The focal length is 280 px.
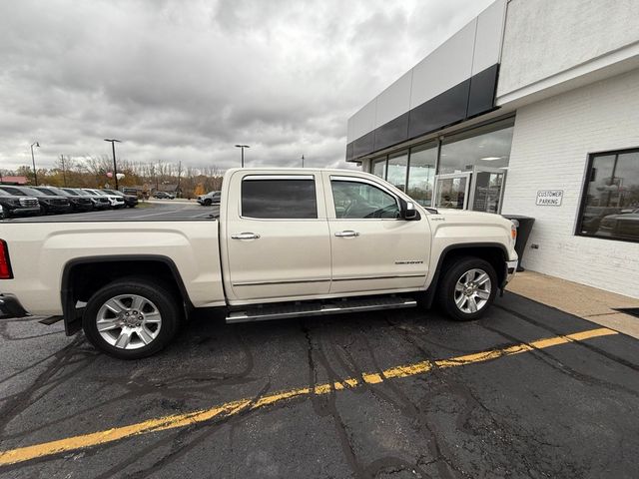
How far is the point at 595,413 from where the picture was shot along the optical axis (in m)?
2.26

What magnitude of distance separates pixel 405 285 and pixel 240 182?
92.8 inches

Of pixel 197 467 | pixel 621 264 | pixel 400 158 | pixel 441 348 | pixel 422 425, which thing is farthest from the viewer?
pixel 400 158

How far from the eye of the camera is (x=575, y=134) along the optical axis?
18.8 ft

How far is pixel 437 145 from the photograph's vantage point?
10.4m

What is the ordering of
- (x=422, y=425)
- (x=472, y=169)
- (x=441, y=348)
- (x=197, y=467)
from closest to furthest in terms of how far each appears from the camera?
1. (x=197, y=467)
2. (x=422, y=425)
3. (x=441, y=348)
4. (x=472, y=169)

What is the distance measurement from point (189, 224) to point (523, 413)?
3378 millimetres

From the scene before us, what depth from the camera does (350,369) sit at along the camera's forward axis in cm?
279

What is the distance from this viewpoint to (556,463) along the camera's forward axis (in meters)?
1.84

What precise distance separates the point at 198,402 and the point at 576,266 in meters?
7.19

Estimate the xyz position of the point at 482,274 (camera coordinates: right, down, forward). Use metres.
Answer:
(2.22, 0.48, 3.85)

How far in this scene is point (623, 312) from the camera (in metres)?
4.30

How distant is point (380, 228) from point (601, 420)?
2410mm

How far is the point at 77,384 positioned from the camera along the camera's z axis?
100 inches

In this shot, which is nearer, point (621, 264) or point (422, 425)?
point (422, 425)

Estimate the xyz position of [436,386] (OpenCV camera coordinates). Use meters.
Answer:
(1.06, 1.33, 2.55)

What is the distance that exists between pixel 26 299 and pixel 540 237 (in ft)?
28.4

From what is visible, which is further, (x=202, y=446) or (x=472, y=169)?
(x=472, y=169)

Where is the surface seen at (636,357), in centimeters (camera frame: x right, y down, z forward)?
(344, 129, 308)

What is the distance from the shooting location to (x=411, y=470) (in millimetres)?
1783

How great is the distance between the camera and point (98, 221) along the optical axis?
2.69m

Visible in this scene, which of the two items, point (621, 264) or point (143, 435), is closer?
point (143, 435)

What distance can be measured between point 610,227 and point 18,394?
8.72m
